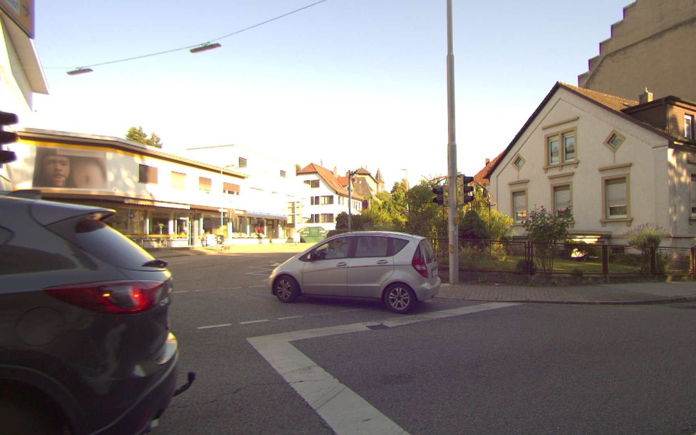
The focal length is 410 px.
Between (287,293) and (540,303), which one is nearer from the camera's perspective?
(287,293)

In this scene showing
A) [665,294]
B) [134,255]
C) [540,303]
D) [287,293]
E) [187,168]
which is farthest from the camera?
[187,168]

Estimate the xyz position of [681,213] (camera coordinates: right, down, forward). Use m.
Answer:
(15.85, -0.17, 18.79)

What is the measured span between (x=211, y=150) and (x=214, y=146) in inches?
22.4

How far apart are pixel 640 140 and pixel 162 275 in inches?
878

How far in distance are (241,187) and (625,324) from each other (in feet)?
127

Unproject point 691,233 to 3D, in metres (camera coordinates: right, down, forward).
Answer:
(16.66, 0.77, 19.13)

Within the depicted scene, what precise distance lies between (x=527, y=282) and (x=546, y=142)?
1551 centimetres

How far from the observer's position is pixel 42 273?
6.63 ft

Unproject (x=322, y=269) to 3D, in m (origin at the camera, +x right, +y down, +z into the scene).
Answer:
(-0.51, 1.04, 8.44)

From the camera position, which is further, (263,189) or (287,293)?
(263,189)

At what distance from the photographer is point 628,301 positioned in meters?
9.75

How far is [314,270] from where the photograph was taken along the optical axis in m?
8.50

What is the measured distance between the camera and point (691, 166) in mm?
19381

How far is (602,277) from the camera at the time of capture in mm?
12419

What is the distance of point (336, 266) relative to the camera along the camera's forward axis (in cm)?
838

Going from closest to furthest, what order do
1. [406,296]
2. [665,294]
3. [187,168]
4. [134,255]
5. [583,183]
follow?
[134,255], [406,296], [665,294], [583,183], [187,168]

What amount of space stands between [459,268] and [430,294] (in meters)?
4.69

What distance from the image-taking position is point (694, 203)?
19652 mm

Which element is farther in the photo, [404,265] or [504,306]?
[504,306]

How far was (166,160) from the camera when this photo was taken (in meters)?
32.5

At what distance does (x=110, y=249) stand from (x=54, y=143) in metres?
29.7

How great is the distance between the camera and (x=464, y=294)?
10.3 m
